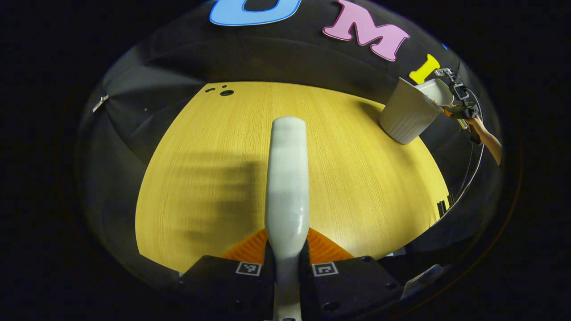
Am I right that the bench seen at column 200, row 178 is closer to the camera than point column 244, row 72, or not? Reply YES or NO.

YES

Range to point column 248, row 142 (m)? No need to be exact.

0.32 m.

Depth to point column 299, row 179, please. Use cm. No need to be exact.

Depth: 12 cm.

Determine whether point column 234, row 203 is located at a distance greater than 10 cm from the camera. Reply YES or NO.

YES

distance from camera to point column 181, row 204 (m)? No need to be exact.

Maybe 0.21 m.

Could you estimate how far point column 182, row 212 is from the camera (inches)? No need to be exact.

It's 8 in away.

